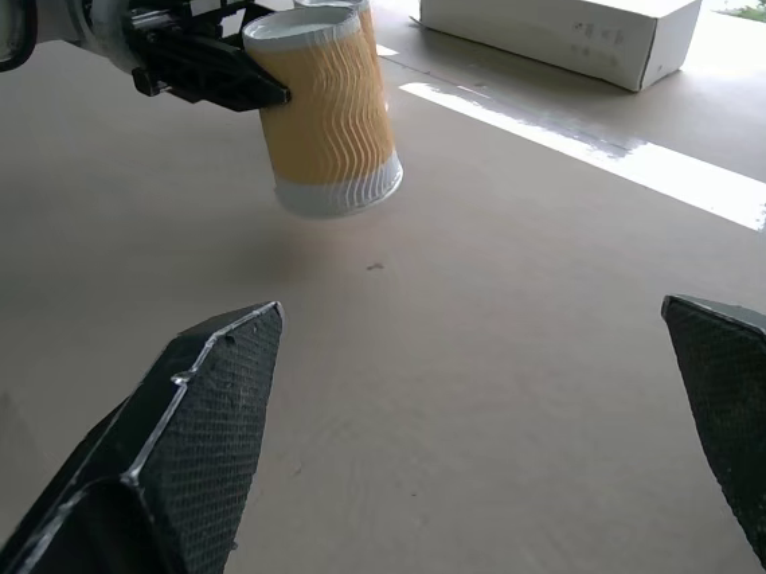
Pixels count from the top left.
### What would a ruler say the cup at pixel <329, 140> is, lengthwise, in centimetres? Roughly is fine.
roughly 11 centimetres

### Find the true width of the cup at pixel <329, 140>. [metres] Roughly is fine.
roughly 0.07 metres

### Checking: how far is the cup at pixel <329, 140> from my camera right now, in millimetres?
roughly 272 millimetres

